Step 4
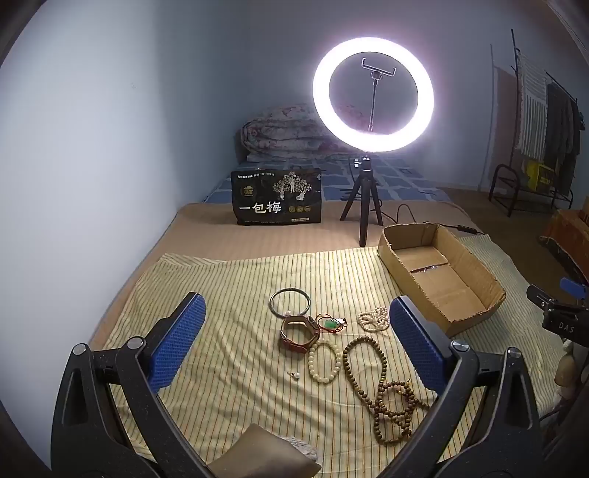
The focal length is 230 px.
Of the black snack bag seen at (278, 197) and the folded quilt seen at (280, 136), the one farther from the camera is the folded quilt.
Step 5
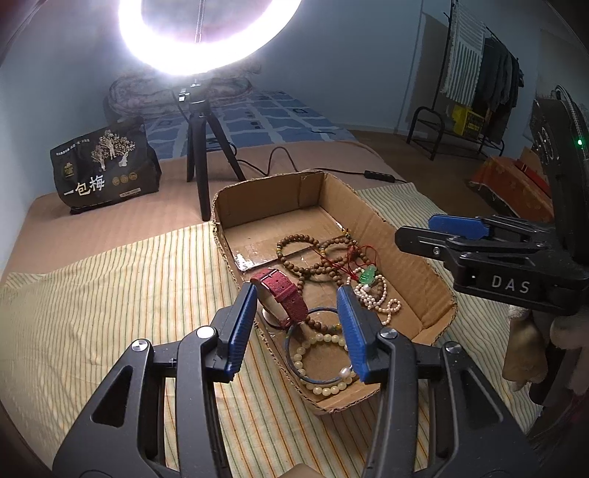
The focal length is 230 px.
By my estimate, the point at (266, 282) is 18 cm from the camera.
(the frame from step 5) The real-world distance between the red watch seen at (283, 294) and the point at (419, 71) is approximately 230 cm.
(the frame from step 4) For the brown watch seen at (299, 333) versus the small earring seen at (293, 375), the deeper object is the brown watch.
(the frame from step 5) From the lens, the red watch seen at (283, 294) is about 17 cm away.
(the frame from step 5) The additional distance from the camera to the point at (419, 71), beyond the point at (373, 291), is 121 cm.
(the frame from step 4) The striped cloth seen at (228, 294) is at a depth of 39 cm.
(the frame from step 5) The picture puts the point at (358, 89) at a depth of 152 cm.
